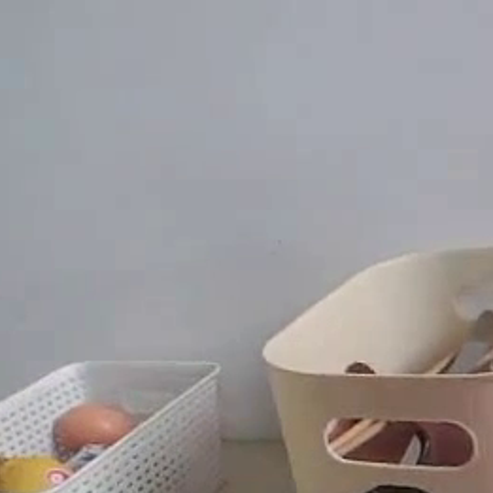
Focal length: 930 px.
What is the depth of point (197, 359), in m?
0.764
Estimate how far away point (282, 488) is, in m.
0.681
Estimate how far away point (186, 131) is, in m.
0.692
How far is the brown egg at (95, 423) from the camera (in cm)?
71.3
